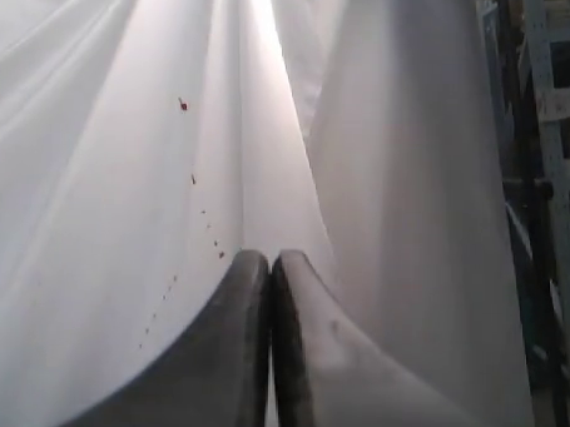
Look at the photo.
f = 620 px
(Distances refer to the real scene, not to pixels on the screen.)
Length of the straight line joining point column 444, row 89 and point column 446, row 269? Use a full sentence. As the crow flies, point column 444, row 89 to point column 446, row 269 is 9.9in.
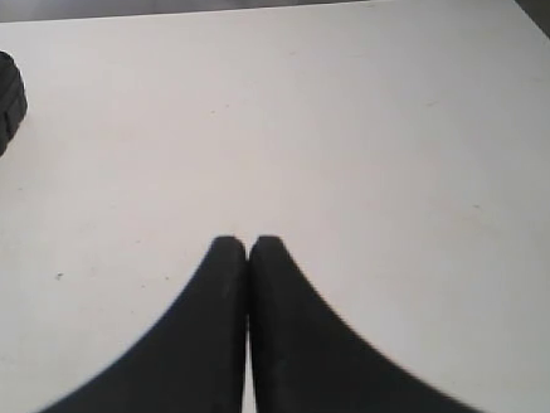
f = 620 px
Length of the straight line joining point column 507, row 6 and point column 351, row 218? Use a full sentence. As the crow flies, point column 507, row 6 to point column 351, row 218 is 14.3in.
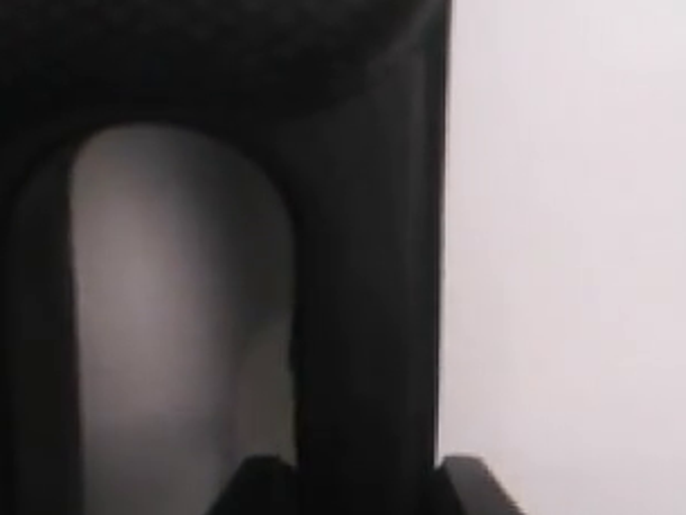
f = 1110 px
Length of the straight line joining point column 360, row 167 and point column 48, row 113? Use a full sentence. As the crow flies, point column 360, row 167 to point column 48, row 113 is 1.0in.
